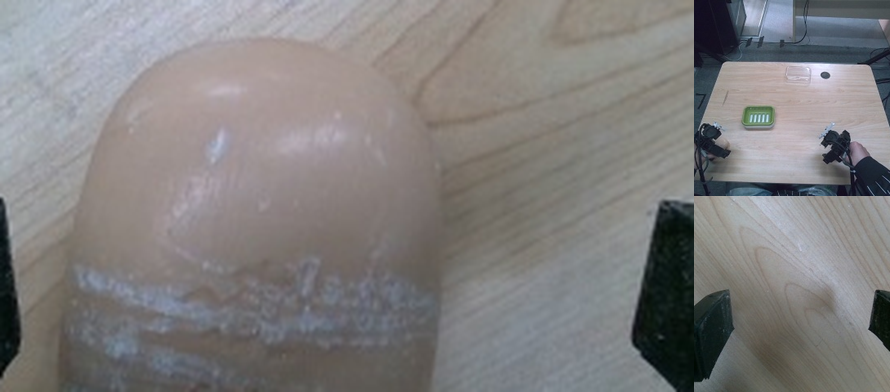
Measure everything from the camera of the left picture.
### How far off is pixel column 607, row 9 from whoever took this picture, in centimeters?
Maybe 11.7 centimeters.

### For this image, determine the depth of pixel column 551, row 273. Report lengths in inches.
4.7 inches or so.

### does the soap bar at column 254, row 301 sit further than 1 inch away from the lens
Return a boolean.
True

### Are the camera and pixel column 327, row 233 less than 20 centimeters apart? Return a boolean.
True

